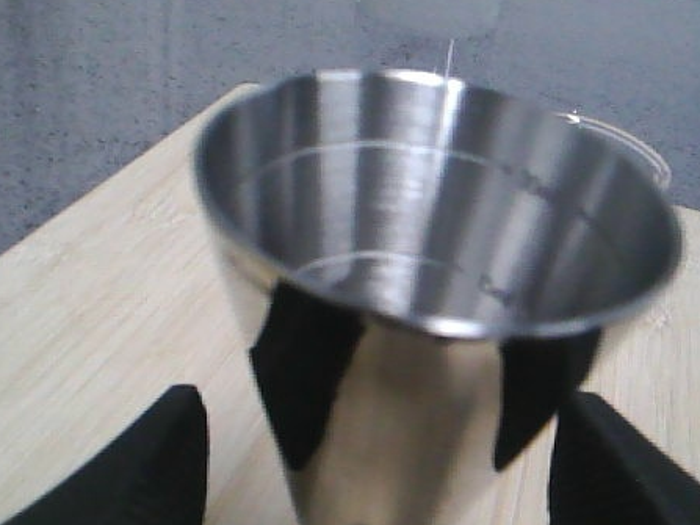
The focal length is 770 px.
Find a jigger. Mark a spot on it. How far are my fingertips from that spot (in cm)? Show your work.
Where the fingertips would meet: pixel (383, 442), depth ≈ 11.6 cm
Jigger: pixel (439, 246), depth ≈ 10.0 cm
Ahead = object depth − fingertip depth = 10.0 − 11.6 = -1.6 cm
Right of the fingertips ≈ 0.7 cm
Down from the fingertips ≈ -3.0 cm
Total distance = √(ahead² + right² + down²) = √((-1.6)² + 0.7² + (-3.0)²) = 3.5 cm
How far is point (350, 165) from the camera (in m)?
0.098
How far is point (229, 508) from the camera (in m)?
0.175
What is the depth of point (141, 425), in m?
0.097
